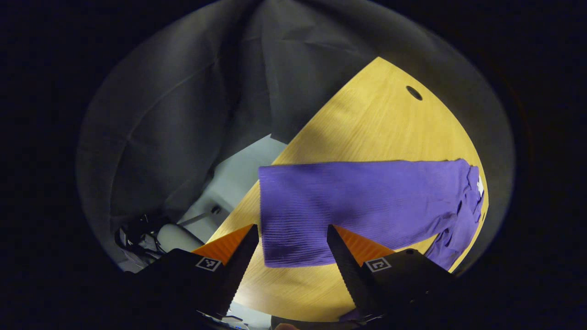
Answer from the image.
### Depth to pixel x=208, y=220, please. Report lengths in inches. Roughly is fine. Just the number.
32

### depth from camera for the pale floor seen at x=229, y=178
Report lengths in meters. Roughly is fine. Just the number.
0.90

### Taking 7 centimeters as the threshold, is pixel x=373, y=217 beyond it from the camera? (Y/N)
Y

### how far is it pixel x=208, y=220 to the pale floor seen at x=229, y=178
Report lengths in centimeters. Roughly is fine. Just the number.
36

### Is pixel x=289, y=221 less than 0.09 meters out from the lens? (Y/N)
N

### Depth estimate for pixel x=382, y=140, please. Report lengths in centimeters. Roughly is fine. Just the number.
18

